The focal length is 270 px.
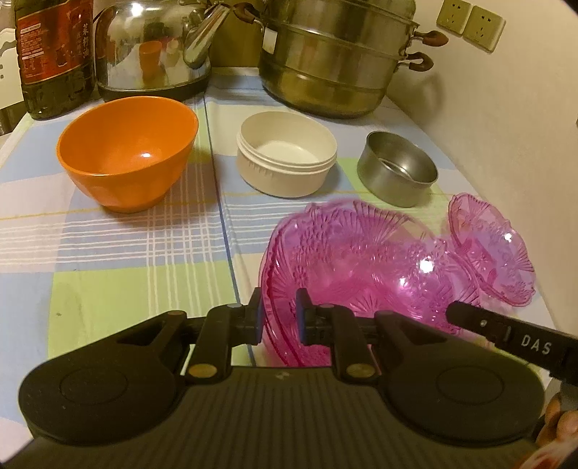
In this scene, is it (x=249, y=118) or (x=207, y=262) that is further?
(x=249, y=118)

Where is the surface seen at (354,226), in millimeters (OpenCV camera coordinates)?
(59, -1, 214)

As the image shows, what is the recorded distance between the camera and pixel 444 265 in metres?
0.199

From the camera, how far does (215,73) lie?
49.5 cm

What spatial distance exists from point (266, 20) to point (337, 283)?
1.402 feet

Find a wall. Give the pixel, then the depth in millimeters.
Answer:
(506, 144), 344 millimeters

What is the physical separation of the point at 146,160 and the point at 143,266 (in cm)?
13.7

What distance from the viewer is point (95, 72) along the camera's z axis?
358 millimetres

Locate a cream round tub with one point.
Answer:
(285, 159)

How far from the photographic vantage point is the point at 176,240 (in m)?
0.244

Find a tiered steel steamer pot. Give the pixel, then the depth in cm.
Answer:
(332, 61), 36.0 cm

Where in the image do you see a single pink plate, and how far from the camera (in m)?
[491, 253], 0.313 m

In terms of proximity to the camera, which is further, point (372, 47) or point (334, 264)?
point (372, 47)

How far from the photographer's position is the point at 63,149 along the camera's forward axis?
0.189 metres

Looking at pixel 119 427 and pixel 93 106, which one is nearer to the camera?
pixel 119 427

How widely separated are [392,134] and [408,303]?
26.4 cm

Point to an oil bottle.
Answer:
(54, 58)

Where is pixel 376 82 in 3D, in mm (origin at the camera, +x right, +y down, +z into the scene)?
(164, -252, 398)

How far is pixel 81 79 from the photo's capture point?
0.324m

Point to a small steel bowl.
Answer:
[397,173]

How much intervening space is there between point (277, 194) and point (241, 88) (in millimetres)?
297

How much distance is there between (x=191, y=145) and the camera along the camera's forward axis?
22.7cm

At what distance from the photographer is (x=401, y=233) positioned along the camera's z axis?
21.6cm
